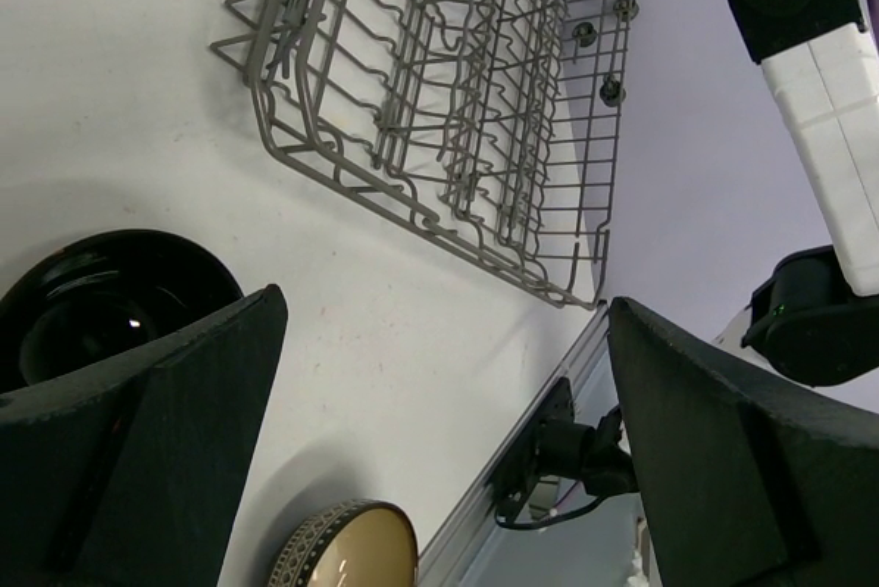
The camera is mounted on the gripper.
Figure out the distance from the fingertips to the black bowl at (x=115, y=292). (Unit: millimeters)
It's 195 millimeters.
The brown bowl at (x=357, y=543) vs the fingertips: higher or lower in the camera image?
In the camera image, the brown bowl at (x=357, y=543) appears lower than the fingertips.
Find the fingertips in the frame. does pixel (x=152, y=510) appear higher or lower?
Pixel (x=152, y=510) is lower in the frame.
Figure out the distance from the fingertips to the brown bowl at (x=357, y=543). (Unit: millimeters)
It's 318 millimeters.
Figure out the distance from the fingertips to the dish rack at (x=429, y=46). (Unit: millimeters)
It's 407 millimeters.
